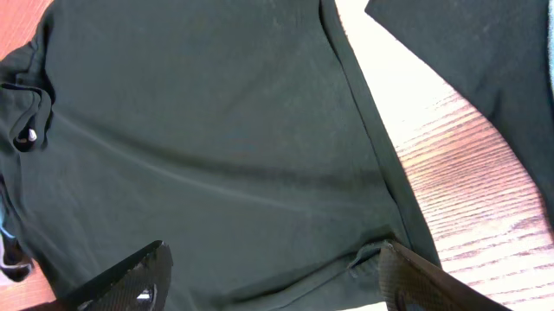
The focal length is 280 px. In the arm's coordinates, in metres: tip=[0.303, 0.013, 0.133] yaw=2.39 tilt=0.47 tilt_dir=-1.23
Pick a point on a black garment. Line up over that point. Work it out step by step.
Black garment: pixel (210, 149)
Going straight down, the gripper lands at: (350, 163)
Gap right in the picture: about -0.137 m
Gap up in the picture: about -0.002 m
Picture right, in the arm's axes = (cos(yaw), sin(yaw)) = (cos(2.39), sin(2.39)) = (-0.731, 0.683)
Picture up, in the arm's axes = (-sin(yaw), cos(yaw)) = (-0.683, -0.731)
Move = gap right * picture right + gap up * picture up = -0.137 * (-0.731, 0.683) + (-0.002) * (-0.683, -0.731) = (0.102, -0.092) m
Target = tip + move = (0.303, 0.013) + (0.102, -0.092) = (0.405, -0.079) m
Length of the move = sqrt(0.102^2 + (-0.092)^2) = 0.137 m
Lined up already (within 0.02 m)? 0.137 >= 0.02, so no
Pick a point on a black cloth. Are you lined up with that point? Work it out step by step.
Black cloth: pixel (479, 39)
Going straight down, the gripper lands at: (350, 163)
Gap right in the picture: about 0.073 m
Gap up in the picture: about 0.087 m
Picture right, in the arm's axes = (cos(yaw), sin(yaw)) = (cos(2.39), sin(2.39)) = (-0.731, 0.683)
Picture up, in the arm's axes = (-sin(yaw), cos(yaw)) = (-0.683, -0.731)
Move = gap right * picture right + gap up * picture up = 0.073 * (-0.731, 0.683) + 0.087 * (-0.683, -0.731) = (-0.113, -0.014) m
Target = tip + move = (0.303, 0.013) + (-0.113, -0.014) = (0.190, -0.001) m
Length of the move = sqrt((-0.113)^2 + (-0.014)^2) = 0.114 m
Lined up (within 0.02 m)? 0.114 >= 0.02, so no
